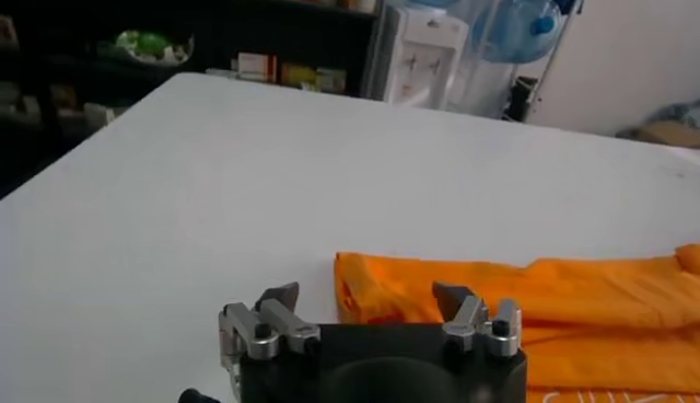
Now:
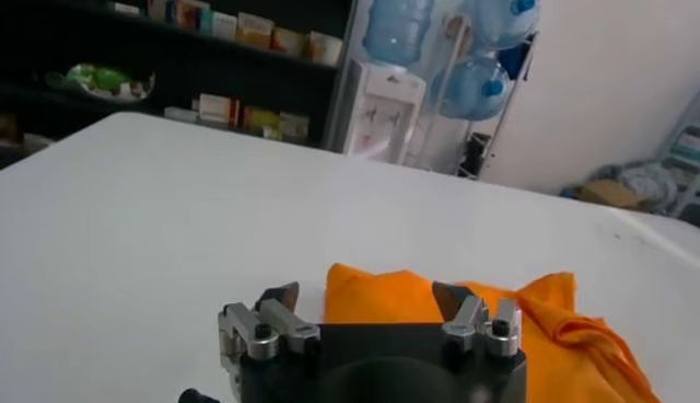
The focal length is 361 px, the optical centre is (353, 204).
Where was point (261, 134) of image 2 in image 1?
[301, 88]
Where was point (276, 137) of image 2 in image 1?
[315, 90]
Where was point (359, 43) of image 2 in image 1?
out of view
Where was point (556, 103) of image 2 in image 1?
[613, 38]
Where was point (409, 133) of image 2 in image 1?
[450, 80]
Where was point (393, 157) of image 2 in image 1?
[433, 107]
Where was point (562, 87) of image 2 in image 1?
[622, 18]
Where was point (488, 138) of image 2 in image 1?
[534, 82]
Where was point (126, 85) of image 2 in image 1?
[169, 49]
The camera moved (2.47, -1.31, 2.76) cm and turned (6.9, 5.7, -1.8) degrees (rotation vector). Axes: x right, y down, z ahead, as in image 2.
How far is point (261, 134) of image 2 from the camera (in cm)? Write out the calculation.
In image 1: (301, 88)
Lens distortion: small
Without the rotation = (301, 88) rotated by (-6.9, -5.7, 1.8) degrees = (269, 131)
Disparity in x = 269 - 261 = 8 px, too small to triangulate
Depth ~ 167.9 cm
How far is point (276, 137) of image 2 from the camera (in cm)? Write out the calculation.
In image 1: (315, 90)
Lens distortion: small
Without the rotation = (315, 90) rotated by (-6.9, -5.7, 1.8) degrees = (283, 133)
Disparity in x = 283 - 276 = 7 px, too small to triangulate
Depth ~ 166.5 cm
